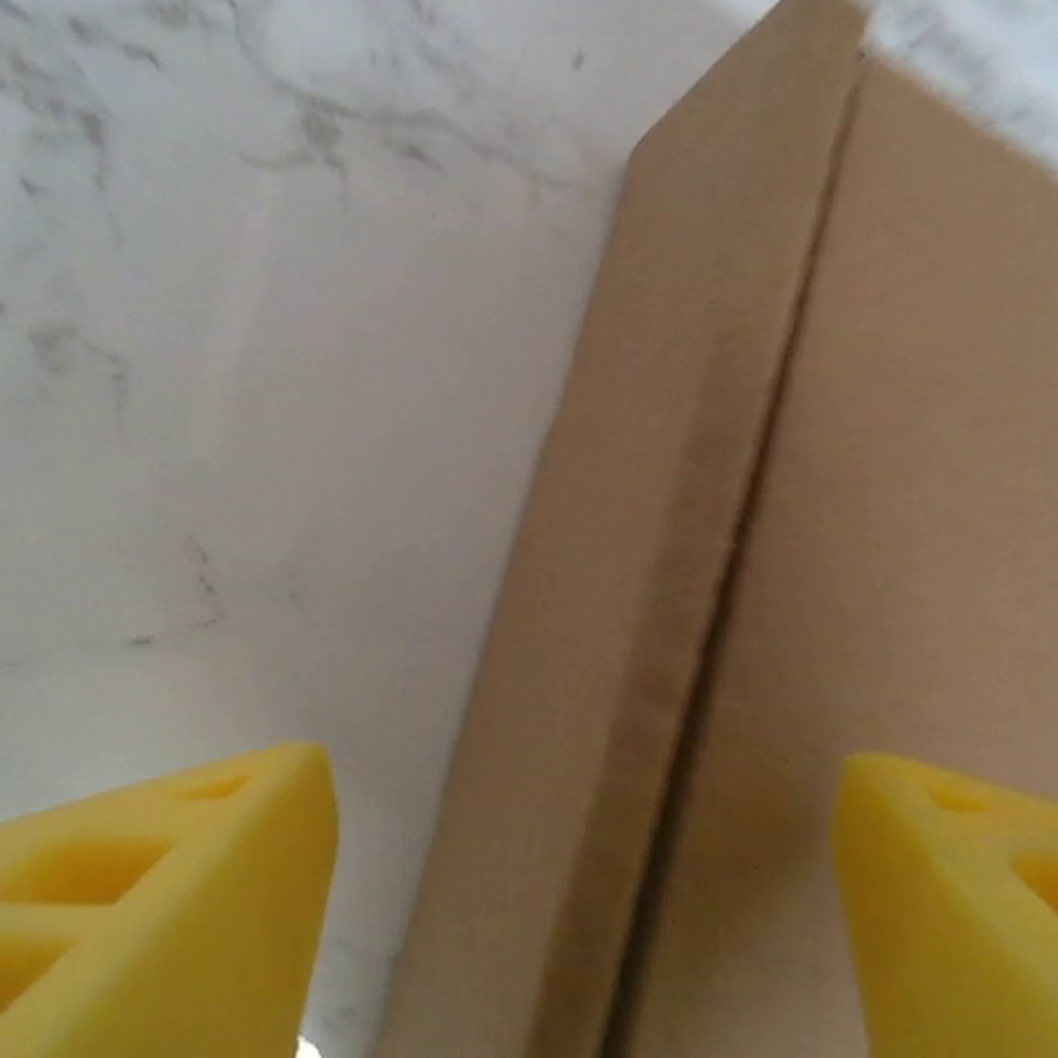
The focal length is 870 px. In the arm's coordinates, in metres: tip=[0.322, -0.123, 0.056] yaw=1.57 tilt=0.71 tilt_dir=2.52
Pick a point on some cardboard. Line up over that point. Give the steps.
Cardboard: at (505, 970)
Going straight down, the gripper lands at: (587, 794)
Error right in the image ≈ -0.008 m
Error up in the image ≈ -0.021 m
Image right, in the arm's axes = (cos(yaw), sin(yaw)) = (cos(1.57), sin(1.57)) = (0.001, 1.000)
Image up, in the arm's axes = (-sin(yaw), cos(yaw)) = (-1.000, 0.001)
Move = error right × image right + error up × image up = -0.008 × (0.001, 1.000) + (-0.021) × (-1.000, 0.001) = (0.021, -0.008) m
New position = tip + move = (0.322, -0.123) + (0.021, -0.008) = (0.343, -0.131) m
Distance to move = √(0.021² + (-0.008)²) = 0.022 m
Lined up before moving (within 0.02 m)? 0.022 ≥ 0.02, so no
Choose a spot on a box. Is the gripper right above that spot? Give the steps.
Box: at (913, 472)
Going straight down, the gripper lands at: (587, 794)
Error right in the image ≈ 0.039 m
Error up in the image ≈ 0.037 m
Image right, in the arm's axes = (cos(yaw), sin(yaw)) = (cos(1.57), sin(1.57)) = (0.001, 1.000)
Image up, in the arm's axes = (-sin(yaw), cos(yaw)) = (-1.000, 0.001)
Move = error right × image right + error up × image up = 0.039 × (0.001, 1.000) + 0.037 × (-1.000, 0.001) = (-0.037, 0.039) m
New position = tip + move = (0.322, -0.123) + (-0.037, 0.039) = (0.285, -0.084) m
Distance to move = √((-0.037)² + 0.039²) = 0.054 m
Lined up (within 0.02 m)? 0.054 ≥ 0.02, so no
